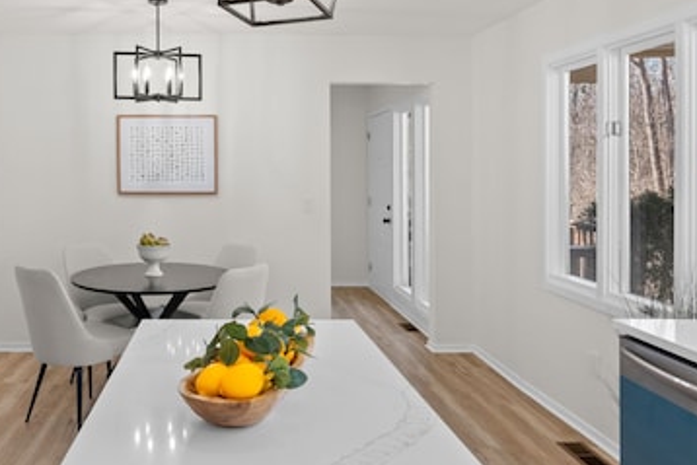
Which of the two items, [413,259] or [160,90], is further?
[413,259]

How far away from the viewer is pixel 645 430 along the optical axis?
2.15m

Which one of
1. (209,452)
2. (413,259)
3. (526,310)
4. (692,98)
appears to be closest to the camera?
(209,452)

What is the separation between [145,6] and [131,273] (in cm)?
166

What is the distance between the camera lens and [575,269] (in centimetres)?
410

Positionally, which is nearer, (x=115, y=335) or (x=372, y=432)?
(x=372, y=432)

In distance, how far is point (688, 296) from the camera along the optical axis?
2942 millimetres

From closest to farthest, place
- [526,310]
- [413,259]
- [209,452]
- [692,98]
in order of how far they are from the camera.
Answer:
[209,452]
[692,98]
[526,310]
[413,259]

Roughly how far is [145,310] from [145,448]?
2649 mm

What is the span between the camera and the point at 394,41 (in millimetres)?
5092

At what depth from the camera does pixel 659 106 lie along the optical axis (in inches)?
131

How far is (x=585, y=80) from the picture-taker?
3940mm

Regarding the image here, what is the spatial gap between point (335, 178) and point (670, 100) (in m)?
5.14

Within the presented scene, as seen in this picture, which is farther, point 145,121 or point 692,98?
point 145,121

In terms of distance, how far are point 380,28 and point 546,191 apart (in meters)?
1.66

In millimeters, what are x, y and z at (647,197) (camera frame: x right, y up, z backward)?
(1441, 177, -3447)

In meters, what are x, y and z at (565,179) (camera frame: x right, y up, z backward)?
(1.27, 0.32, -4.15)

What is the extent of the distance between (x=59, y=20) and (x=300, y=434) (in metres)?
3.98

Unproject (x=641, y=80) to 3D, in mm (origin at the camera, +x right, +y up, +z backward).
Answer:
(1420, 748, -3432)

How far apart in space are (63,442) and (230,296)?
1.10 meters

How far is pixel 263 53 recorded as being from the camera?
4.96 meters

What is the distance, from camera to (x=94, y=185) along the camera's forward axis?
488 centimetres

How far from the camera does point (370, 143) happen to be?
7905 mm
